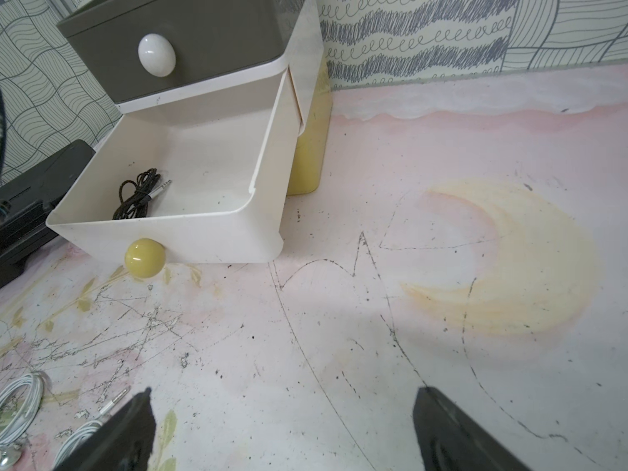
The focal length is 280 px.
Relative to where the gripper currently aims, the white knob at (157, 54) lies 10 centimetres to the left and 11 centimetres up.
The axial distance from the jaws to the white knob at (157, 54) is 20 centimetres.
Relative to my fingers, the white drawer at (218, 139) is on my left.
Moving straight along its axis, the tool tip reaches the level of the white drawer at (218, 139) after 27 centimetres.
